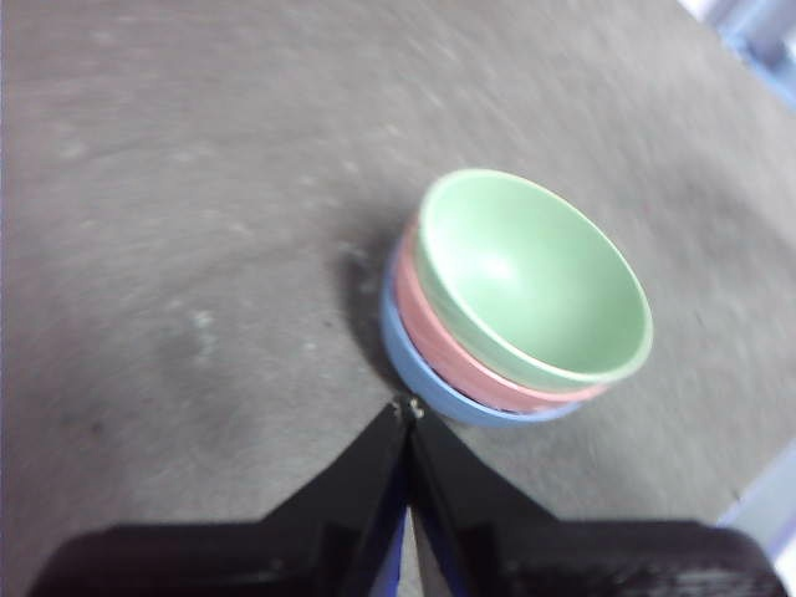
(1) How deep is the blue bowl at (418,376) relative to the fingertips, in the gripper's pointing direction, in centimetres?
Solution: 18.2 centimeters
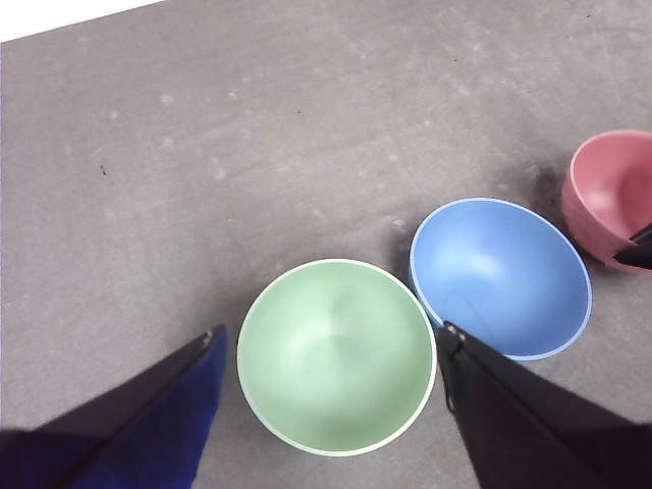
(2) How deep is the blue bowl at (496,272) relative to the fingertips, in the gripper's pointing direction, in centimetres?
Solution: 31.1 centimeters
